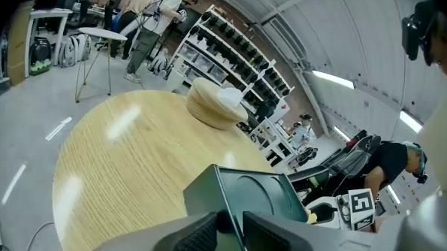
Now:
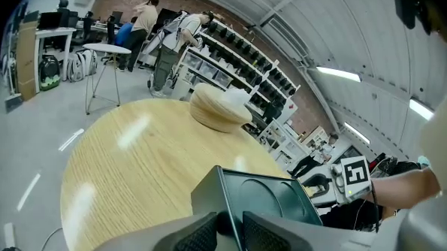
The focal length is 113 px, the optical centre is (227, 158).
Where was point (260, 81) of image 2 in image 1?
[255, 79]
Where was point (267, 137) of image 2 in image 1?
[258, 136]
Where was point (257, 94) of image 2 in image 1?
[251, 92]
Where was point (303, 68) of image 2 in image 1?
[298, 70]
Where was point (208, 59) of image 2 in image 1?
[205, 53]
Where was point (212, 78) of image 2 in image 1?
[208, 72]
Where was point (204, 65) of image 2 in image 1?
[200, 58]
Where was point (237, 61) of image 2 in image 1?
[233, 57]
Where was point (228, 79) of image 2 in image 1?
[223, 74]
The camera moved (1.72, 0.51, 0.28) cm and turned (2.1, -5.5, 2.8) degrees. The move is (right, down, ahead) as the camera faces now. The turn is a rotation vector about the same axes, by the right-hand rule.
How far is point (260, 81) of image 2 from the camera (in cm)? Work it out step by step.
Match in image 1: (255, 79)
Lens distortion: too large to triangulate
Estimated depth ≈ 279.7 cm
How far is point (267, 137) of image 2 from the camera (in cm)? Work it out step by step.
Match in image 1: (258, 136)
Lens distortion: small
Without the rotation = (258, 136) rotated by (-2.1, 5.5, -2.8) degrees = (269, 138)
Disparity in x = 269 − 267 = 2 px, too small to triangulate
Estimated depth ≈ 241.1 cm
